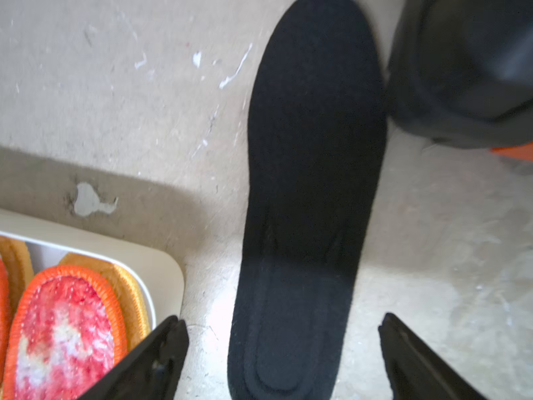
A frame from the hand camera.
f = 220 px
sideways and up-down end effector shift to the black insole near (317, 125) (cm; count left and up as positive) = -2.1, +6.5
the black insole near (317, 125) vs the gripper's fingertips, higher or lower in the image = higher
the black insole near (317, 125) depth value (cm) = 12.9
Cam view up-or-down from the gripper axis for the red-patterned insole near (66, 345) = down
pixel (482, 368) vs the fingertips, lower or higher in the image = lower
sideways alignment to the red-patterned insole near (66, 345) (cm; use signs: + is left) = +12.4
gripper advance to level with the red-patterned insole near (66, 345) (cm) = 1.7
